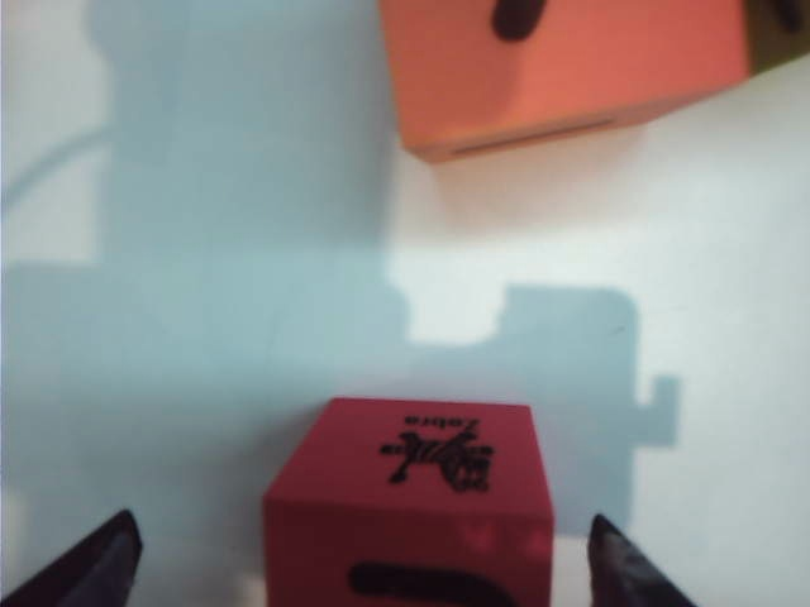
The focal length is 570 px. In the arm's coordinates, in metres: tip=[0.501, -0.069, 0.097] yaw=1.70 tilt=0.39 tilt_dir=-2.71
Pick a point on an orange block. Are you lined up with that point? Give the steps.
Orange block: pixel (600, 63)
Where the gripper would land: (365, 521)
Error right in the picture ≈ 0.033 m
Error up in the picture ≈ 0.074 m
Picture right, in the arm's axes = (cos(yaw), sin(yaw)) = (cos(1.70), sin(1.70)) = (-0.129, 0.992)
Picture up, in the arm's axes = (-sin(yaw), cos(yaw)) = (-0.992, -0.129)
Move = error right × picture right + error up × picture up = 0.033 × (-0.129, 0.992) + 0.074 × (-0.992, -0.129) = (-0.078, 0.023) m
Goal = tip + move = (0.501, -0.069) + (-0.078, 0.023) = (0.423, -0.046) m
Distance to move = √((-0.078)² + 0.023²) = 0.081 m
Lined up (within 0.02 m)? 0.081 ≥ 0.02, so no
